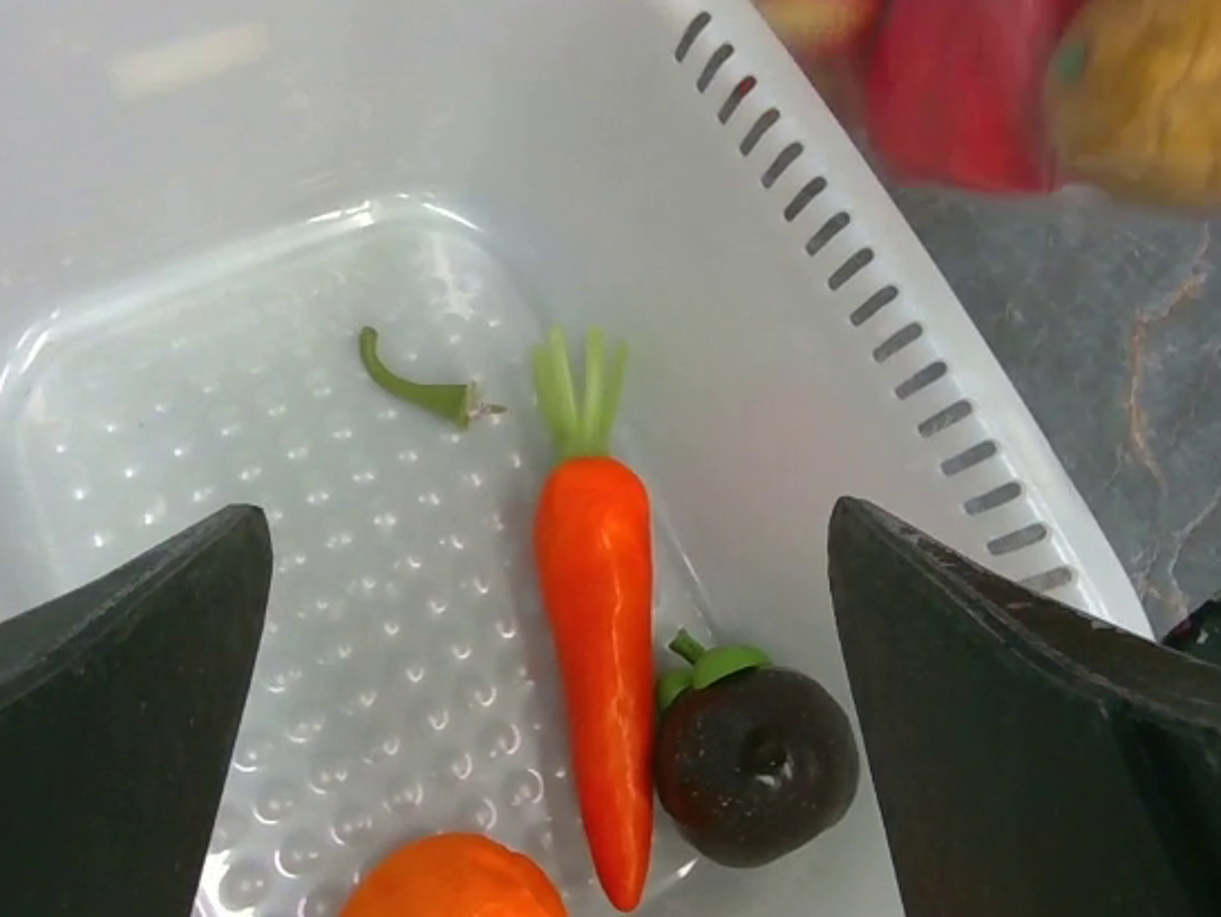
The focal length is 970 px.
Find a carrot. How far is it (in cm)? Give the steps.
Location: (593, 504)
Edges: (550, 622), (650, 617)
Span in the image = √((650 - 550)² + (622 - 617)²) = 100 px
Actual span ≈ 3.3 cm
Depth = focal length × actual span / span in the image = 970 × 3.3 / 100 = 32.0 cm
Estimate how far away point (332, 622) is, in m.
0.335
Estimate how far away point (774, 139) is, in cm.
26.7
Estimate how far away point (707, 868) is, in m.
0.327
